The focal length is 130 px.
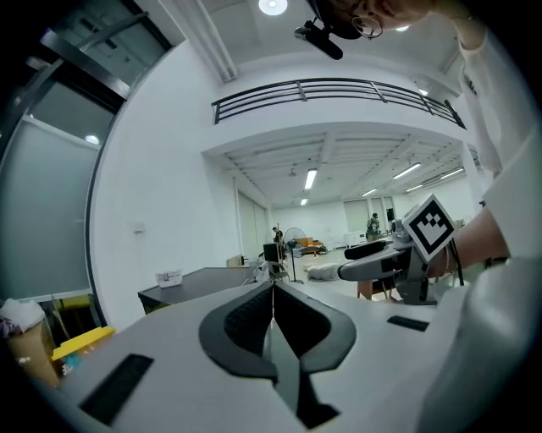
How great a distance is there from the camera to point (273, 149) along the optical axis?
230.9 centimetres

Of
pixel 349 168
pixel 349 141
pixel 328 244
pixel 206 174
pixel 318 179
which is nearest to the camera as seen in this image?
pixel 206 174

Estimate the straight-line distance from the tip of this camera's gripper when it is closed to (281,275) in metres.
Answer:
3.08

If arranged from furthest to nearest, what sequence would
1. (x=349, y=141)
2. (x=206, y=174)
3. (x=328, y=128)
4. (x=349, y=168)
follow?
(x=349, y=168), (x=349, y=141), (x=206, y=174), (x=328, y=128)

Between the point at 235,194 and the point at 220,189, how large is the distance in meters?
0.61

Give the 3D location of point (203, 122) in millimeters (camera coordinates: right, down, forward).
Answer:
(-1126, -1668, 1717)

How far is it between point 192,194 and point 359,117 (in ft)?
8.20

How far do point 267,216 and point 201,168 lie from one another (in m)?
4.39

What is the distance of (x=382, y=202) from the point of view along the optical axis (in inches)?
193.62

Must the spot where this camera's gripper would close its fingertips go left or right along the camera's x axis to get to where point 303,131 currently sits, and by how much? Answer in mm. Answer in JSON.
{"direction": "right", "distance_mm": 466}

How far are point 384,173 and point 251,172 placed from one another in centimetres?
457.9

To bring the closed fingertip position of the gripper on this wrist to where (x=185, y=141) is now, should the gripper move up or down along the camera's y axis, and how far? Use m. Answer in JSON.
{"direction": "up", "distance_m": 1.076}

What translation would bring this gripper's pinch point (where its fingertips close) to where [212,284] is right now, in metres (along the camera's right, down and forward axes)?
(-0.320, 0.307, 0.515)

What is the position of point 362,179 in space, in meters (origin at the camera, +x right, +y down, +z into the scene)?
(3.401, -1.469, 3.976)

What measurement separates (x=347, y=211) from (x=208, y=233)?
19.170 feet

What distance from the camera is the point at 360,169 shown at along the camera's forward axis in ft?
10.82

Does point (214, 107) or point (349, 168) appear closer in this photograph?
point (214, 107)

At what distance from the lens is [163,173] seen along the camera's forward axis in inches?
41.03

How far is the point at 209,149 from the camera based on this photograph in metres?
1.68

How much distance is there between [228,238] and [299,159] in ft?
7.58

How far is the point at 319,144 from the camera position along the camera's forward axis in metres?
2.19

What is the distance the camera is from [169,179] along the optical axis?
1.13 metres

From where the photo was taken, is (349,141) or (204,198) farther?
(349,141)

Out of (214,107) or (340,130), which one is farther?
(214,107)

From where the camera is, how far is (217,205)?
6.744 feet

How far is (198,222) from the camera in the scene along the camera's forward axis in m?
1.55

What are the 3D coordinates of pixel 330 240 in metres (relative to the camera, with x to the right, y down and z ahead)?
(2.793, 0.972, 5.454)
